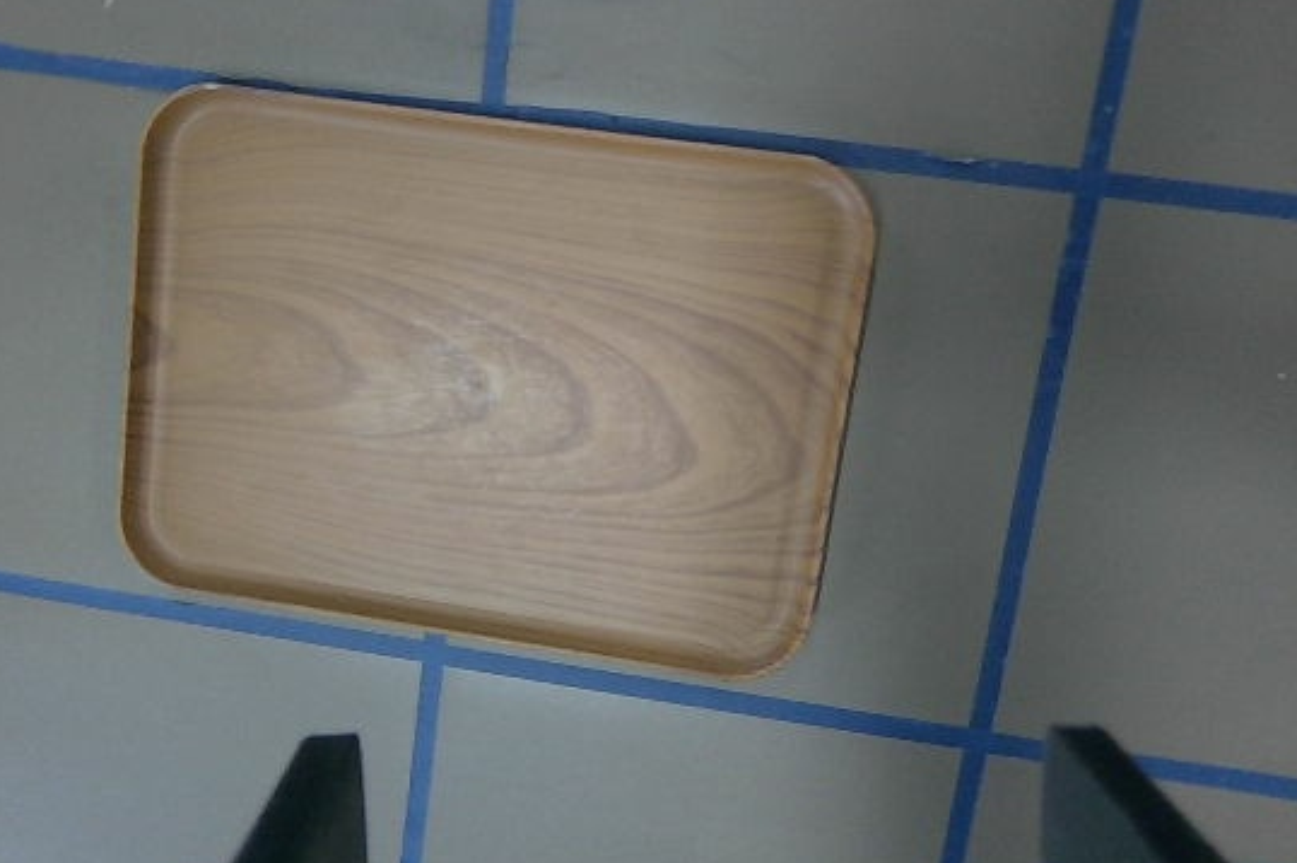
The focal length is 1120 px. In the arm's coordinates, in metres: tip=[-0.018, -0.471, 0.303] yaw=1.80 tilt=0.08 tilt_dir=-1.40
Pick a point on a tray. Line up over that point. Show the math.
Tray: pixel (483, 377)
Where the gripper would land: (706, 411)
Error right in the picture ≈ -0.096 m
Error up in the picture ≈ 0.016 m
Picture right, in the arm's axes = (cos(yaw), sin(yaw)) = (cos(1.80), sin(1.80)) = (-0.227, 0.974)
Picture up, in the arm's axes = (-sin(yaw), cos(yaw)) = (-0.974, -0.227)
Move = error right × picture right + error up × picture up = -0.096 × (-0.227, 0.974) + 0.016 × (-0.974, -0.227) = (0.006, -0.097) m
New position = tip + move = (-0.018, -0.471) + (0.006, -0.097) = (-0.012, -0.568) m
Length of the move = √(0.006² + (-0.097)²) = 0.097 m
Lined up before moving (within 0.02 m)? 0.097 ≥ 0.02, so no
